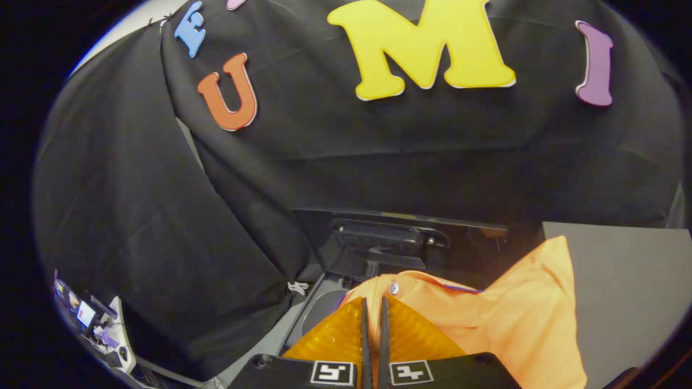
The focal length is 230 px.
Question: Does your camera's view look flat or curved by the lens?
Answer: Curved, like a fisheye view.

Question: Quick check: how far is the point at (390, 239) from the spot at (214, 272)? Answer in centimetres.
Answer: approx 107.5 cm

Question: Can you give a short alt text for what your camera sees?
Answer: A gripper with orange fingers at a piece of orange cloth, in front of a black curtain with colourful letters.

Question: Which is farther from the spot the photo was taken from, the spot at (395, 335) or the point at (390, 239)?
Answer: My answer is the point at (390, 239).

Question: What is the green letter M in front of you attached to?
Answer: The M is yellow, and it's on black fabric.

